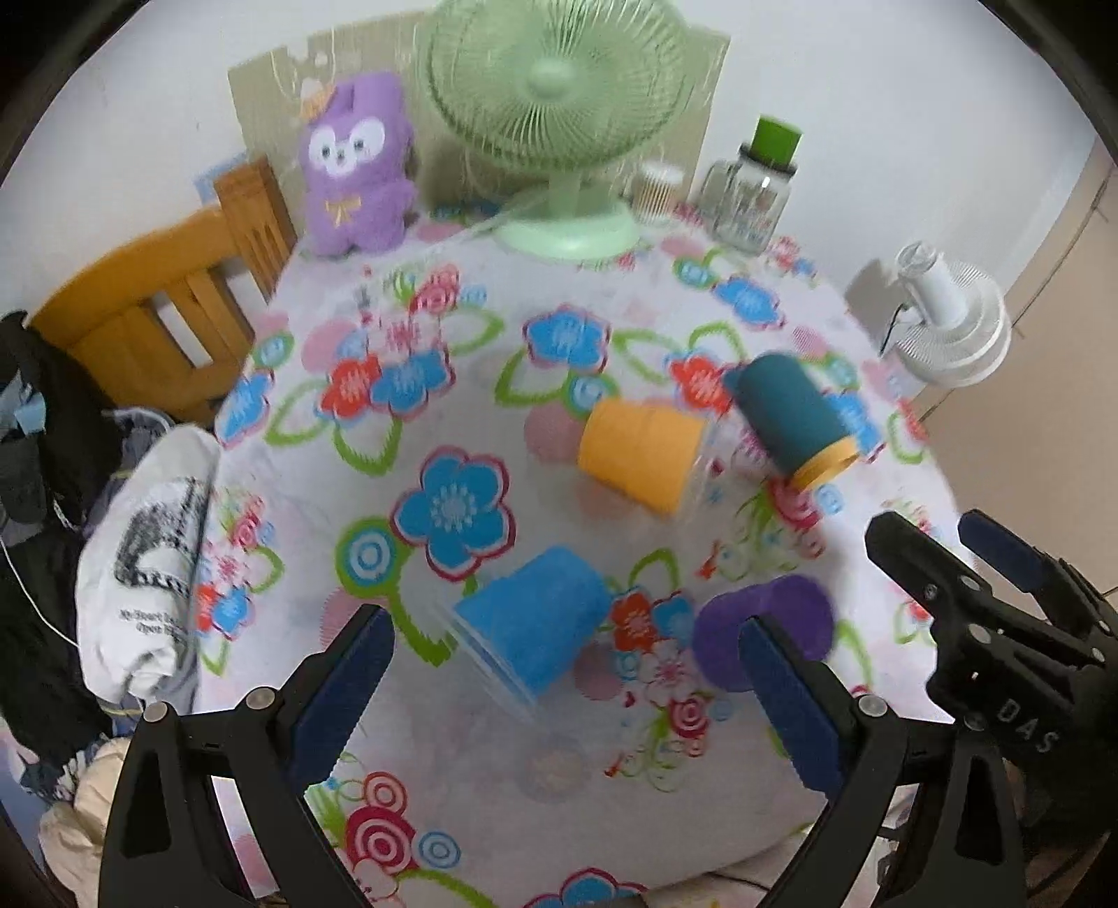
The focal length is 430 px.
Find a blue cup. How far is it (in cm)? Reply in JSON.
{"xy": [525, 626], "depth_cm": 19.7}
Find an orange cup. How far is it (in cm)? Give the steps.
Pixel: (642, 449)
Edges: (585, 427), (693, 470)
Apparent size = √((693 − 585)² + (470 − 427)²) = 116 px
True size ≈ 7.1 cm
Depth = focal length × true size ÷ apparent size = 430 × 7.1 ÷ 116 = 26.3 cm
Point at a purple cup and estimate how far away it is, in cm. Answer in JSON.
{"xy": [794, 600], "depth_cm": 19.3}
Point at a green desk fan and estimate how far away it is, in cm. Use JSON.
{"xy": [568, 118], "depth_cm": 23.8}
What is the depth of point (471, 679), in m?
0.239
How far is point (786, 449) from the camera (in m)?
0.293
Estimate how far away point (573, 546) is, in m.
0.281
